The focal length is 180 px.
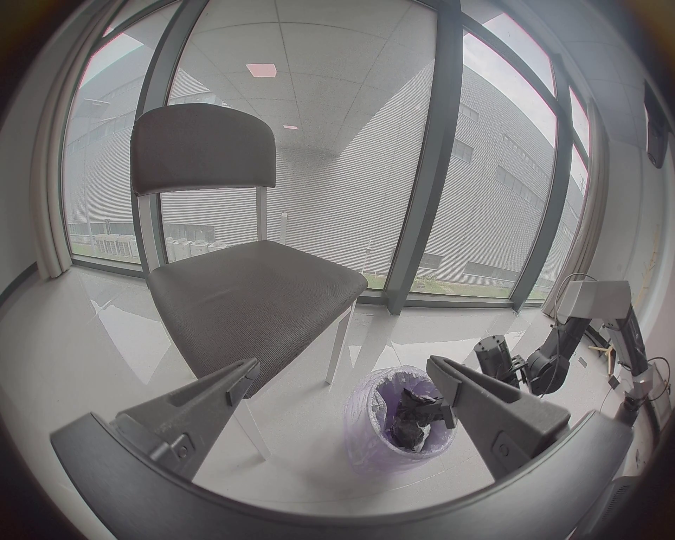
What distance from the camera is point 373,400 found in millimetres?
368

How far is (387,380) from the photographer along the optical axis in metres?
0.418

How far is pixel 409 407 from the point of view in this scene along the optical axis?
33.1 centimetres

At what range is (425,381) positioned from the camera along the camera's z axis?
1.375ft

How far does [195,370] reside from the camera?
167 millimetres

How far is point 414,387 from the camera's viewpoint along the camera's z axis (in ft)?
1.390

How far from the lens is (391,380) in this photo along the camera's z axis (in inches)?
16.60
